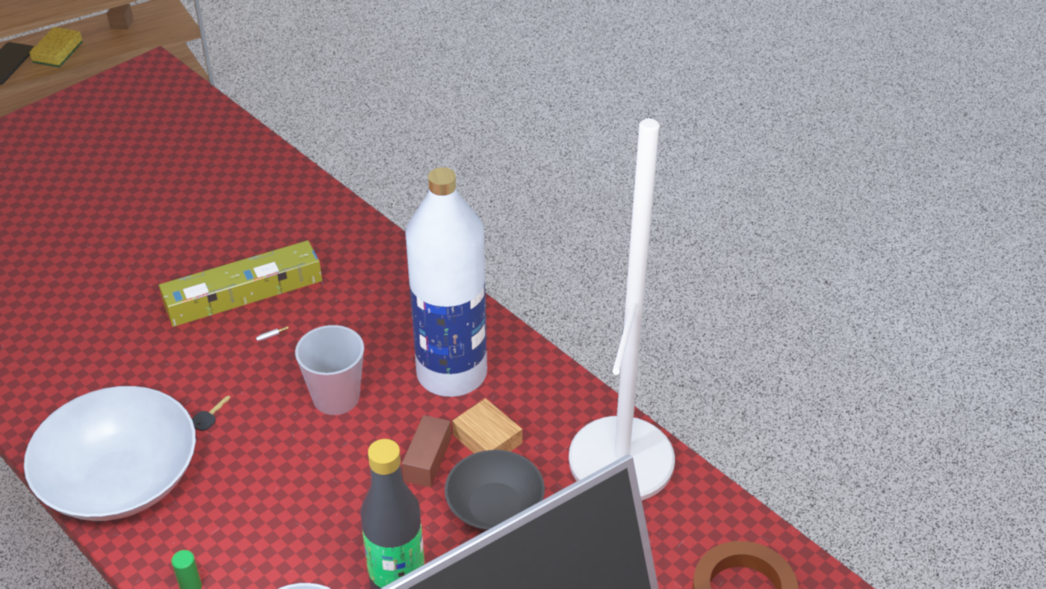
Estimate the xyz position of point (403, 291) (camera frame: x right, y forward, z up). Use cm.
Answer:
(-15.8, 179.7, 0.4)

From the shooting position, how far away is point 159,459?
5.203 ft

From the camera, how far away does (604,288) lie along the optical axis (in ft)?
9.160

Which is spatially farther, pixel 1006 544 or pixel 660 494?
pixel 1006 544

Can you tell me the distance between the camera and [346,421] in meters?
1.635

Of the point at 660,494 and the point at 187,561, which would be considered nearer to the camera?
the point at 187,561

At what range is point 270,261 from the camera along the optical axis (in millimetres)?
1784

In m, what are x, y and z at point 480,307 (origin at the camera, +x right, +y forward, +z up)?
(-0.049, 1.591, -0.015)

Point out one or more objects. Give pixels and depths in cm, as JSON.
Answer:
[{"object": "block", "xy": [486, 429], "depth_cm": 159.3}, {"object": "plug", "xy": [270, 333], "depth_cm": 173.2}]

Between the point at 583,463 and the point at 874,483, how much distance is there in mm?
1037

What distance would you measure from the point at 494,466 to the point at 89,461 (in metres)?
0.473

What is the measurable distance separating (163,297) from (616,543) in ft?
2.344

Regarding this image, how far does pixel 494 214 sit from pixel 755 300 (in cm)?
59.8

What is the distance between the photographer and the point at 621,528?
1.351m

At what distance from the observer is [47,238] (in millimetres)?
1870

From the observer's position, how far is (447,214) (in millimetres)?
1490

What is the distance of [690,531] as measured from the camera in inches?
59.87

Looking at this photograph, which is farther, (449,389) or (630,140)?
(630,140)
